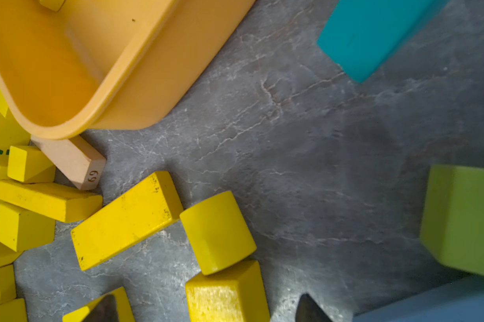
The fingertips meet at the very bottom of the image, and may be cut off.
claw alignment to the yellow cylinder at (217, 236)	0.6 cm right, 0.3 cm up
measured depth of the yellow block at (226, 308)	11.9 cm
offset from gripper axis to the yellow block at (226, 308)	1.0 cm right, 2.0 cm down
